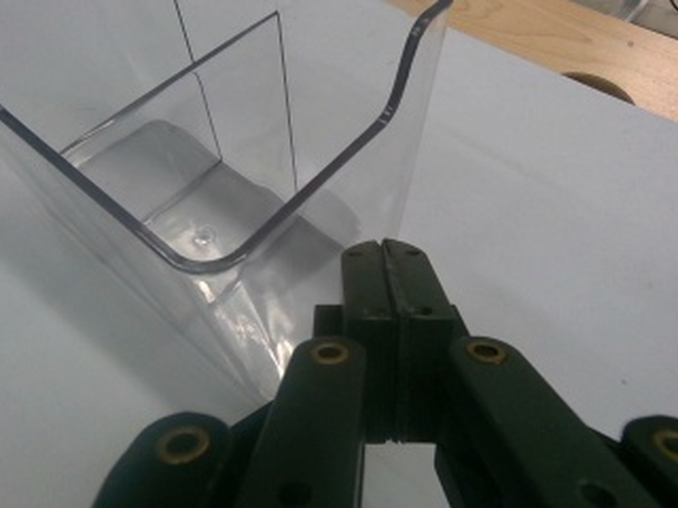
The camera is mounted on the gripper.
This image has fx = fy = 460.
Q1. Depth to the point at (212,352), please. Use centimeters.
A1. Estimated at 14 centimeters.

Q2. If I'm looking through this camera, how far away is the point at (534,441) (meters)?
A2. It's roughly 0.05 meters from the lens.

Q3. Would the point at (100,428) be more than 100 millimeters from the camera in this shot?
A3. yes

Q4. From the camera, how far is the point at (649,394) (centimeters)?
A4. Around 14 centimeters.

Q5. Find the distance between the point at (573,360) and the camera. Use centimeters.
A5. It's about 14 centimeters away.

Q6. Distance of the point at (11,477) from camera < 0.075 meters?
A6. no

